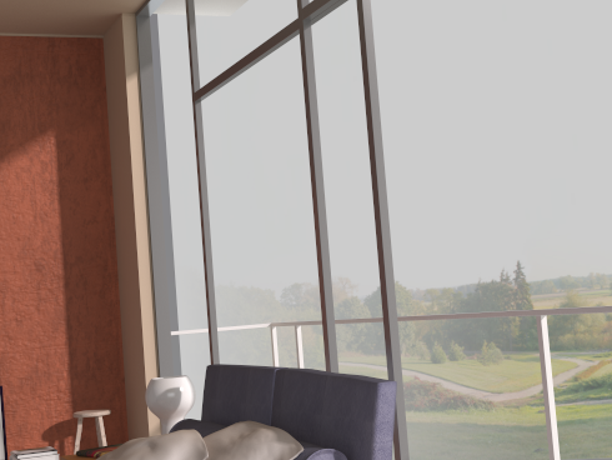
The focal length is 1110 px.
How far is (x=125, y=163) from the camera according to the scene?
286 inches

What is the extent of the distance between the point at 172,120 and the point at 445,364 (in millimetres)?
8328

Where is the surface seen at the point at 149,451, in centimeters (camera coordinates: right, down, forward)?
(-51, 72, 364)

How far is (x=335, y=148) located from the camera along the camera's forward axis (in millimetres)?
24363

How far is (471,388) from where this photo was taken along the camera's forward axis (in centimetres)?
2326

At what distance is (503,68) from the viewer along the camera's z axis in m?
23.3

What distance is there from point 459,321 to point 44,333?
16.8 meters

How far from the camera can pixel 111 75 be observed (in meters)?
7.51

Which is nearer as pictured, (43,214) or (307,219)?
(43,214)

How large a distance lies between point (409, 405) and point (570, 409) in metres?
3.36

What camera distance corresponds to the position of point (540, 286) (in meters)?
22.9

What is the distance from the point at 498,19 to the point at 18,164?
692 inches

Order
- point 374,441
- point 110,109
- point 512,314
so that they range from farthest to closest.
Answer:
point 110,109 > point 512,314 > point 374,441

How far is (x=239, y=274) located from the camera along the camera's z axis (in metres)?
24.9

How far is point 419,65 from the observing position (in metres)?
23.9

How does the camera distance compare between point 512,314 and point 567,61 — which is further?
point 567,61

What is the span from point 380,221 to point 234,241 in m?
20.9

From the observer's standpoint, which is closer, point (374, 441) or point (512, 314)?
point (374, 441)

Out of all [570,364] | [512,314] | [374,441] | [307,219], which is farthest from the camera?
[307,219]

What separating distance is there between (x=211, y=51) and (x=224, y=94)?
1043mm

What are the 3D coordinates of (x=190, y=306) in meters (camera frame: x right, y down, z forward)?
(-2.62, 1.74, 25.21)

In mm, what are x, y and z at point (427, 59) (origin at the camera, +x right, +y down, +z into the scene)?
(2633, -3685, 23840)

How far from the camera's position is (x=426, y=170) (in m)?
23.7
